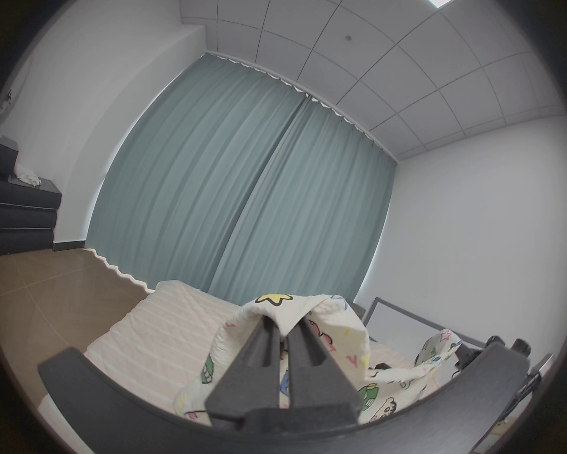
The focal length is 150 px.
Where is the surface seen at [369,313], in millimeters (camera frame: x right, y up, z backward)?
(1019, -1018, -1509)

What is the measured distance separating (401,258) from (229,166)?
211.1 centimetres

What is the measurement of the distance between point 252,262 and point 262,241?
0.760 ft

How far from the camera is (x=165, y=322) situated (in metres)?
0.564

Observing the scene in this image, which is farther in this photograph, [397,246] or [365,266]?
[365,266]

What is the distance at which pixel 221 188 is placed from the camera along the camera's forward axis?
1.350m

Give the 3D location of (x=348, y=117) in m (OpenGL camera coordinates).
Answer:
(0.910, 1.529, -1.752)

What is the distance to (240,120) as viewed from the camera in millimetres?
1396

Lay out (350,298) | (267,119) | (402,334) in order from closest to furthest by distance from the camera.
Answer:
(402,334) → (267,119) → (350,298)

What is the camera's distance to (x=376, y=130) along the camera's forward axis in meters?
1.750

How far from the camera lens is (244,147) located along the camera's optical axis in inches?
55.46

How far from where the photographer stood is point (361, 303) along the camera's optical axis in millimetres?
1699

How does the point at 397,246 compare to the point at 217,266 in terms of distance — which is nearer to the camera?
the point at 217,266

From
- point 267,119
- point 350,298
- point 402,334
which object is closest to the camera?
point 402,334

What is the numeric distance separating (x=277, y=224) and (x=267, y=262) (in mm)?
380

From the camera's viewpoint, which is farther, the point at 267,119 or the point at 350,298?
the point at 350,298

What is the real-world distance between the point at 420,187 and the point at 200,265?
8.826ft

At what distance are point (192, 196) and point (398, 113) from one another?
251.4 cm

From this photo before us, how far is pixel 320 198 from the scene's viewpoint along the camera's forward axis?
1636 millimetres

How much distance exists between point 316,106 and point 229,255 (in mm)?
2075

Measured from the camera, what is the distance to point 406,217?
5.323 ft

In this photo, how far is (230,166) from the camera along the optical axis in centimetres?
137.3

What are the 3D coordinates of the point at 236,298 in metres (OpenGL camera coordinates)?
(-0.455, -0.690, -1.365)
